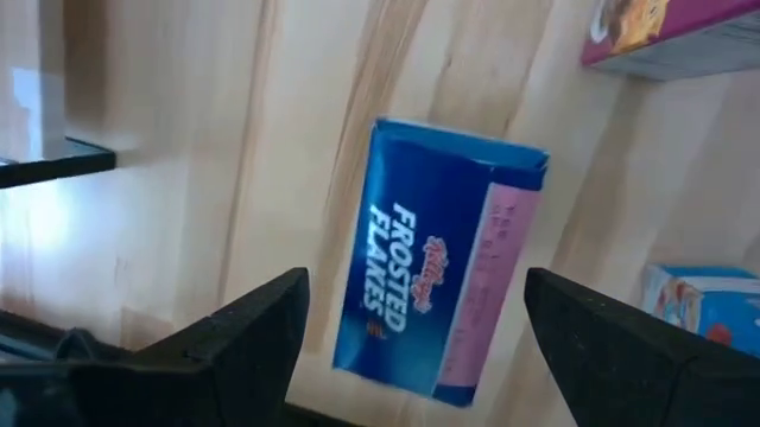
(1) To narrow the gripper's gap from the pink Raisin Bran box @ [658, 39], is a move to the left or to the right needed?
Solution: right
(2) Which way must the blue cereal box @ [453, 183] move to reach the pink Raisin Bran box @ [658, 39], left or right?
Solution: right
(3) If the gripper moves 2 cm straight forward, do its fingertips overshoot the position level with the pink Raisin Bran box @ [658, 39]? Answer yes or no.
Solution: no
